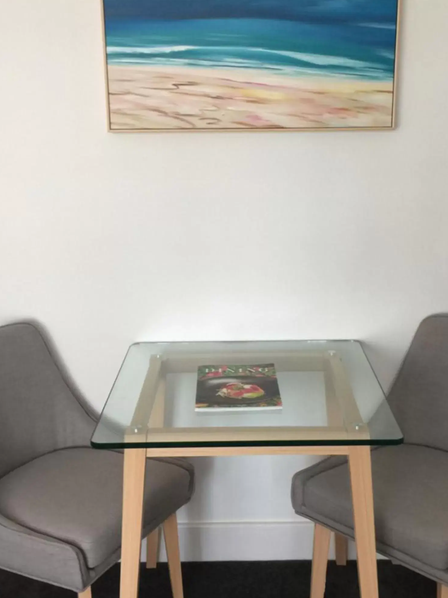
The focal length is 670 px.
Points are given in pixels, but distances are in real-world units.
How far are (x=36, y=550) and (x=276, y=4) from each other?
163 cm

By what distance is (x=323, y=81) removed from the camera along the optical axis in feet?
6.48

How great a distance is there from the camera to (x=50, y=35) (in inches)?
78.0

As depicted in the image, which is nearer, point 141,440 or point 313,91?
point 141,440

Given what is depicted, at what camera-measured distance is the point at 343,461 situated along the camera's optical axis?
78.7 inches

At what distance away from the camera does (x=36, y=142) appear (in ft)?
6.75

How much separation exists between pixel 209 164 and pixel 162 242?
0.29m

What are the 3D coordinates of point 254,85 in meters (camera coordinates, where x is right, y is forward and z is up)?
(0.09, 1.98, 0.64)

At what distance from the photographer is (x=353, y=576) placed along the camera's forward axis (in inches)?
88.4

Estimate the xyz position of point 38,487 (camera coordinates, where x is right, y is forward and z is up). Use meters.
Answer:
(-0.52, 1.89, -0.53)

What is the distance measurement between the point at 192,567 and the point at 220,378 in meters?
0.85

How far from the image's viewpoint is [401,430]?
6.58 feet

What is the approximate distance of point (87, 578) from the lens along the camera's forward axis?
5.49 feet

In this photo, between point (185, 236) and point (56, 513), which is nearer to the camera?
point (56, 513)

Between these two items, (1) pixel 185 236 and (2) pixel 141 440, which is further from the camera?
(1) pixel 185 236

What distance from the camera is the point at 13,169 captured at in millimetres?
2082

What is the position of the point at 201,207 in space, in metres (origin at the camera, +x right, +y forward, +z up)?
(-0.07, 2.09, 0.29)

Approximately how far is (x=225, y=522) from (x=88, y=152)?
1.33 metres

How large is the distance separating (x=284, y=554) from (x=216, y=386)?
877 millimetres

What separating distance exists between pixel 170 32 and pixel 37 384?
1.15 m

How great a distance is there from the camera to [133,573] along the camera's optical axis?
1.68 meters
